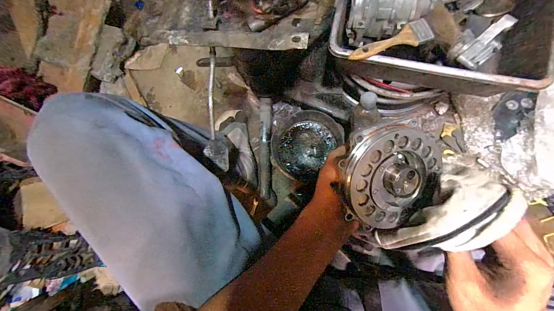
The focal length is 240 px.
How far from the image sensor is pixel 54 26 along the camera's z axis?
722mm

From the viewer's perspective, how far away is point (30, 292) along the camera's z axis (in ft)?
2.126

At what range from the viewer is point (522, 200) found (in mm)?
203

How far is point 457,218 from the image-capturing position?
0.206 metres

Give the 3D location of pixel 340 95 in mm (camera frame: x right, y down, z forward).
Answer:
(189, -179, 711)

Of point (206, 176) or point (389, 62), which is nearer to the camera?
point (206, 176)

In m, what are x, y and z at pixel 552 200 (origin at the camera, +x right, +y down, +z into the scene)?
(0.705, 0.115, 0.614)

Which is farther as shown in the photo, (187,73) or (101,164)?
(187,73)

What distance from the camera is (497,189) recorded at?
0.213m

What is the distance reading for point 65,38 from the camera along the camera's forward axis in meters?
0.715

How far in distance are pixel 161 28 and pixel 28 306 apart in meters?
0.852

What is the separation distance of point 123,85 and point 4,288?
62.3 centimetres

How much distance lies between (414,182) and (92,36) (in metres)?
0.956

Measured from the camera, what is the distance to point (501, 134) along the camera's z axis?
0.639 m

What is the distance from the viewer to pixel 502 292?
19.1cm

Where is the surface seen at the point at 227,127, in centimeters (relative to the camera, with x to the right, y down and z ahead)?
(-14.6, -8.2, 70.7)

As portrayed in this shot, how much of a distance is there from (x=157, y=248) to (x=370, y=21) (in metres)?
0.541

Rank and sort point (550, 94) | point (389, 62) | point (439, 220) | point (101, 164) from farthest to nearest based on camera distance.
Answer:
point (550, 94), point (389, 62), point (101, 164), point (439, 220)

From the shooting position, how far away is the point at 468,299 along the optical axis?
20.8 centimetres

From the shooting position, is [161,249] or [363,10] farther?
[363,10]

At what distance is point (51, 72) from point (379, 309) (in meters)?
1.164

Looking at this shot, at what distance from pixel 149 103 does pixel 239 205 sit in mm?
606

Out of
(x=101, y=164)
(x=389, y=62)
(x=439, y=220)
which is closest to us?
(x=439, y=220)
